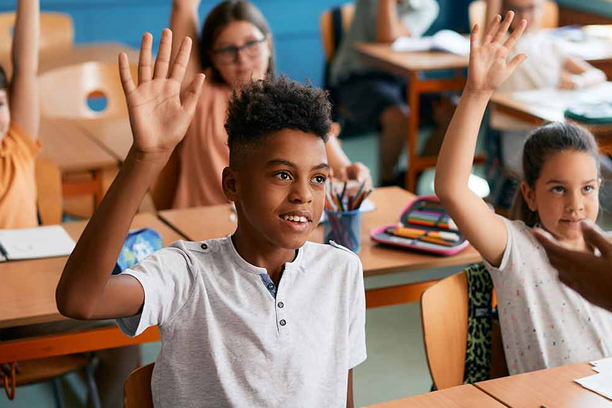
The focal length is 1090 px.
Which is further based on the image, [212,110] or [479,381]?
[212,110]

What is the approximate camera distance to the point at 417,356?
3.55m

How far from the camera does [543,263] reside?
7.01 feet

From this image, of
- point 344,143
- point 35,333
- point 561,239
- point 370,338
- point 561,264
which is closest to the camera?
point 561,264

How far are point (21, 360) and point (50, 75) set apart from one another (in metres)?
1.74

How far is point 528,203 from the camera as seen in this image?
2.25m

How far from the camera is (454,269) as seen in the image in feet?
13.7

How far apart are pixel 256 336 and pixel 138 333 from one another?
19cm

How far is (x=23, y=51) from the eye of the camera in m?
2.93

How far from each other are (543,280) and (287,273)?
587mm

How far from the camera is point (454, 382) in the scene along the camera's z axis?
7.16ft

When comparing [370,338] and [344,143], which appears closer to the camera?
[370,338]

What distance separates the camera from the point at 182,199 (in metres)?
3.14

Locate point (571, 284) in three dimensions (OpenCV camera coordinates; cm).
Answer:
(27, 8, 108)

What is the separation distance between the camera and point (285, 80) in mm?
1935

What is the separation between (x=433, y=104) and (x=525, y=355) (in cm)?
403

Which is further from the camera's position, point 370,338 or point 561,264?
point 370,338

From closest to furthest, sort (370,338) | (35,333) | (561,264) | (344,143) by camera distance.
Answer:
(561,264) → (35,333) → (370,338) → (344,143)

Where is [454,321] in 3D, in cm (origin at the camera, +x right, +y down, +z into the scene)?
(30, 24, 217)

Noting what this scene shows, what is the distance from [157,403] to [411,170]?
11.1 ft

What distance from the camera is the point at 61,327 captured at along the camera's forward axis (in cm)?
258

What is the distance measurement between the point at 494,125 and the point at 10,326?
8.02ft

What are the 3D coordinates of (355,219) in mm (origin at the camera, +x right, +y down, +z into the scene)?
(114, 35, 2519)
